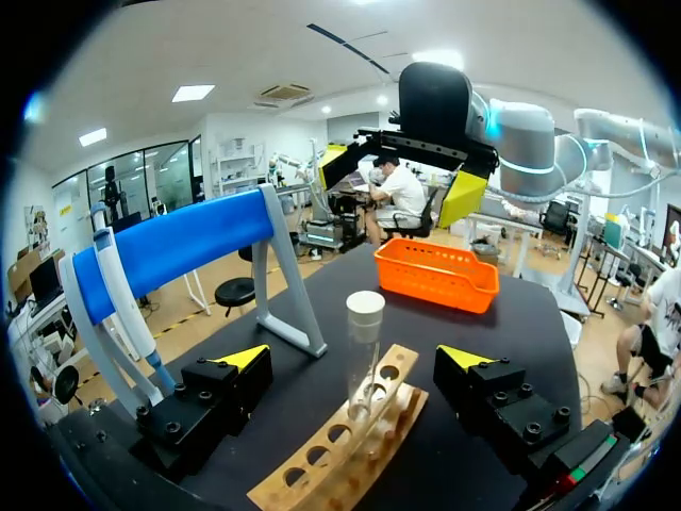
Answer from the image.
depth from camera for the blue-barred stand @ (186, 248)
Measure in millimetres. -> 196mm
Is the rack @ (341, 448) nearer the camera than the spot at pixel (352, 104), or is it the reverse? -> the rack @ (341, 448)
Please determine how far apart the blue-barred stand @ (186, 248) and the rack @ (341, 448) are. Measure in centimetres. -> 25cm
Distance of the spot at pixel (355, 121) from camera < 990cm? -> yes
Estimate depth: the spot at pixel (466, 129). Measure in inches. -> 6in
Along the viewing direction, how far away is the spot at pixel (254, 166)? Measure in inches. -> 171in
